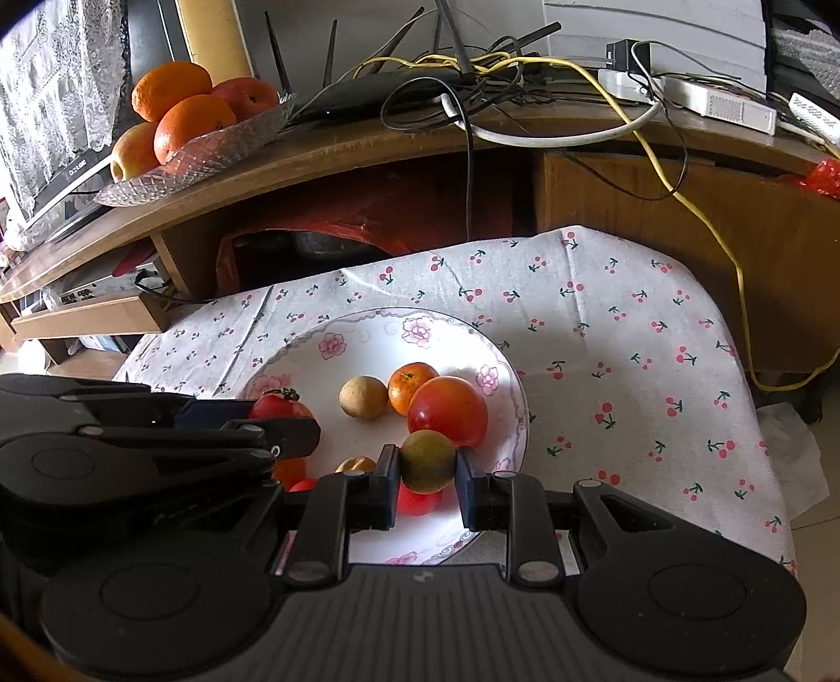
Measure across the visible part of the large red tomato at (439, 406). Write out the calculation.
True size ≈ 4.0 cm
Opposite edges: (412, 398), (487, 421)
Apparent size = √((487 - 412)² + (421 - 398)²) = 78 px
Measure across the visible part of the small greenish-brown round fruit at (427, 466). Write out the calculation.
True size ≈ 2.4 cm
Opposite edges: (427, 429), (427, 493)
Apparent size = 493 - 429 = 64 px
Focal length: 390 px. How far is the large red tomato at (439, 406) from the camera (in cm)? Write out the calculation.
Depth = focal length · true size / apparent size = 390 · 4.0 / 78 = 20.0 cm
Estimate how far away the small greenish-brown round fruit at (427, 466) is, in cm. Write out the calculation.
Depth = focal length · true size / apparent size = 390 · 2.4 / 64 = 14.6 cm
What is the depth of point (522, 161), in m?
0.464
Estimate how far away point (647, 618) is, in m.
0.041
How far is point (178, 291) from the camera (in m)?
0.404
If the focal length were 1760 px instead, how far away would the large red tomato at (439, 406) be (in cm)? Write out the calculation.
Depth = focal length · true size / apparent size = 1760 · 4.0 / 78 = 90.3 cm
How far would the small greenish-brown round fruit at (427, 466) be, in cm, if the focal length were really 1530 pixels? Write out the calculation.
Depth = focal length · true size / apparent size = 1530 · 2.4 / 64 = 57.4 cm
